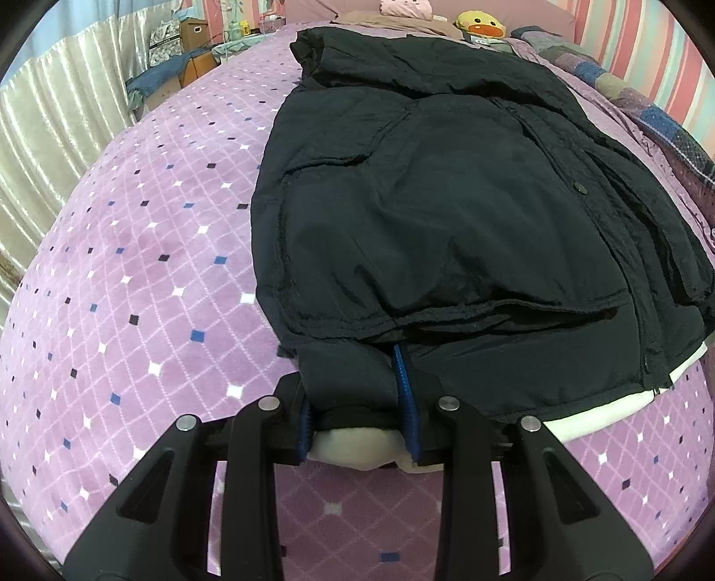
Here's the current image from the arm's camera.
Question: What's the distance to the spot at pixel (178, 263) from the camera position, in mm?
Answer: 148 mm.

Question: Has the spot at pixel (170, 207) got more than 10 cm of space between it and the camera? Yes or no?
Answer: Yes.

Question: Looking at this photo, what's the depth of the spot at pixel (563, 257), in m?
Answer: 0.104 m.

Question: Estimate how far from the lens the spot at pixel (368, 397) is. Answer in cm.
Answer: 8.6 cm.

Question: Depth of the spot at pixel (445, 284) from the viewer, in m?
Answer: 0.101 m.

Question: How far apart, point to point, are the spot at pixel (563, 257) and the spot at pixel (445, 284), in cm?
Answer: 6.6 cm.

